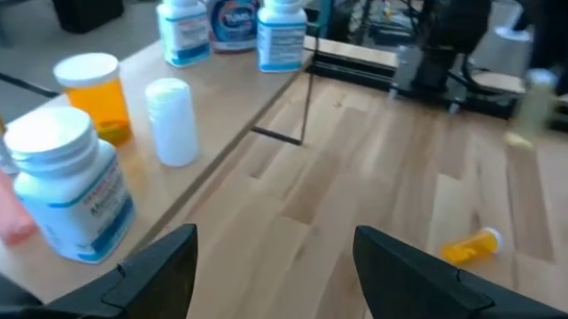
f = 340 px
- To move the white jar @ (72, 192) onto the spot of the small white bottle @ (283, 19) by the shortest path, which way does it go in the image, right or left?
(A) left
(B) right
- B
- Bucketing x into two bins where bin 0 is the right half, which does the white jar fall in, column 0 or column 1?
(A) column 0
(B) column 1
- B
